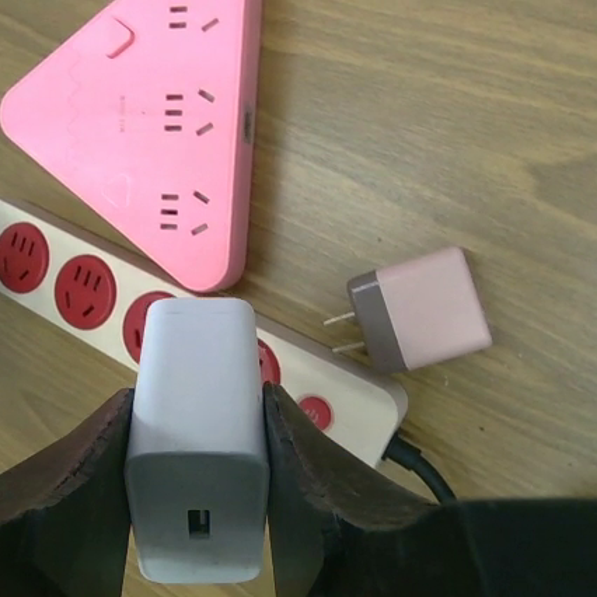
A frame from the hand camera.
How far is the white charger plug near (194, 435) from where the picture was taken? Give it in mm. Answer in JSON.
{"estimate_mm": 117}
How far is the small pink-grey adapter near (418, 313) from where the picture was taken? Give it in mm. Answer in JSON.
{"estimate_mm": 206}
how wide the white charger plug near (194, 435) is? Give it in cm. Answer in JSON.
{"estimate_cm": 2.9}
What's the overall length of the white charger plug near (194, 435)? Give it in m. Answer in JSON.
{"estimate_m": 0.074}
